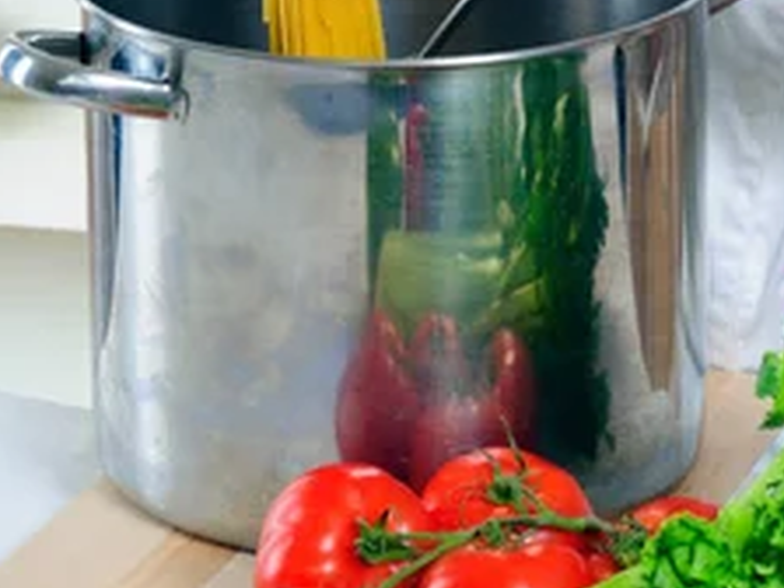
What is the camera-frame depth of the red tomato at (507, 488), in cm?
170.0
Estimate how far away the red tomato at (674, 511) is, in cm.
171.4
